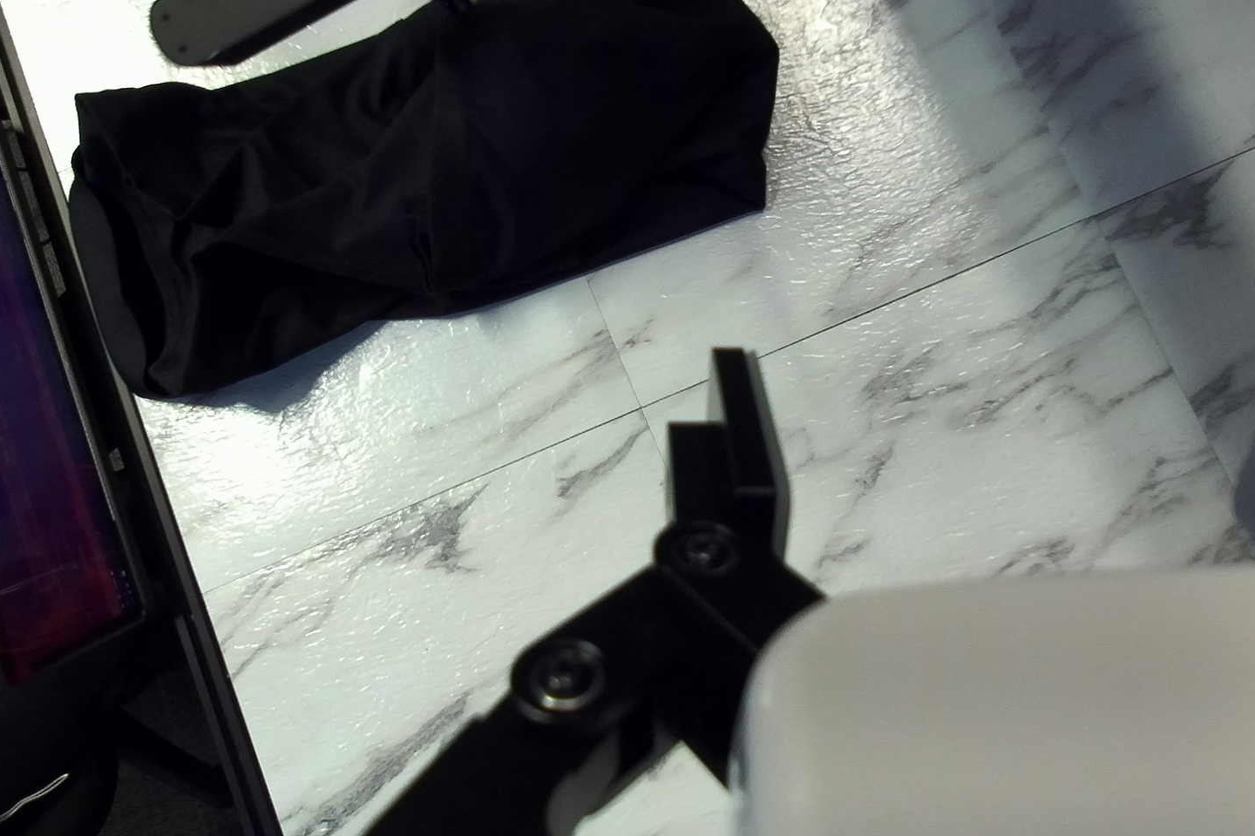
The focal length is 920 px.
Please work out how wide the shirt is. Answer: Around 19.2cm.
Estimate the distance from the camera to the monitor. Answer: Around 61.5cm.
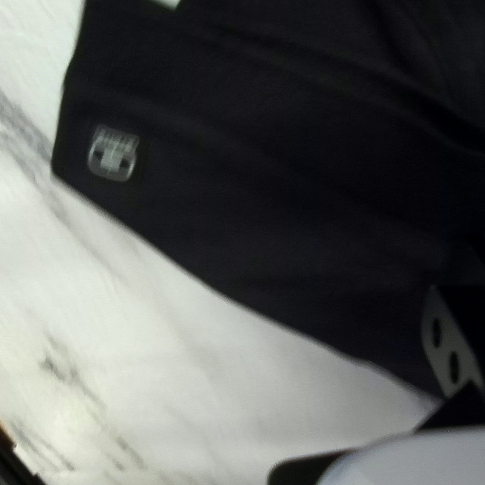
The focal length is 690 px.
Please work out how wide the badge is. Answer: Around 1.8cm.
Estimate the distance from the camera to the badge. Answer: Around 24.4cm.
